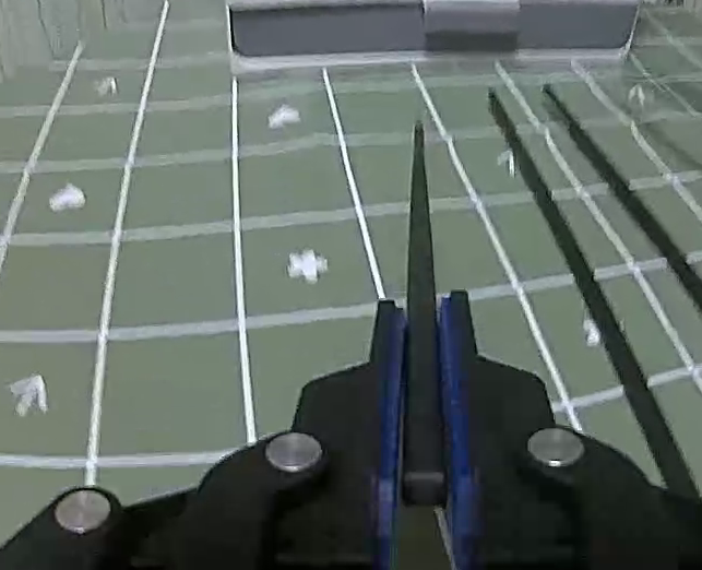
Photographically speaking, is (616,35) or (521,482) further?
(616,35)

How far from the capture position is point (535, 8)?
33.7 centimetres

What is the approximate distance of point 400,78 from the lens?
1.115ft

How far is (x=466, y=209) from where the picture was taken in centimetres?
26.7

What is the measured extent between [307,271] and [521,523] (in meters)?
0.175

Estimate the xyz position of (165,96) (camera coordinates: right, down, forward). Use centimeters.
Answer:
(-9.8, -9.5, 33.1)

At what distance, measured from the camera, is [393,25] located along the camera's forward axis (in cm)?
33.5

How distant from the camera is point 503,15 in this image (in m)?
0.335

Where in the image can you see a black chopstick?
(419,223)

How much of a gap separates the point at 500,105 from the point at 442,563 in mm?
232

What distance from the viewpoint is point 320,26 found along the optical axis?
0.331 meters

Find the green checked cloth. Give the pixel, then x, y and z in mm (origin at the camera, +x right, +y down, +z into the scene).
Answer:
(154, 265), at (-73, -5, 244)

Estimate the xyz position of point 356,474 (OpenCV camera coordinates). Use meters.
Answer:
(0.000, 0.025, 0.084)

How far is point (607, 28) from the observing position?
0.351m

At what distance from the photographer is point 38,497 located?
175 mm

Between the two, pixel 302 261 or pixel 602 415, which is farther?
pixel 302 261

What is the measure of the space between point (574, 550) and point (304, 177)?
0.753ft

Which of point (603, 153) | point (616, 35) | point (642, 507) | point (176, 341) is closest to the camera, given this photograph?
point (642, 507)

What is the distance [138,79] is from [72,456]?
0.230 m
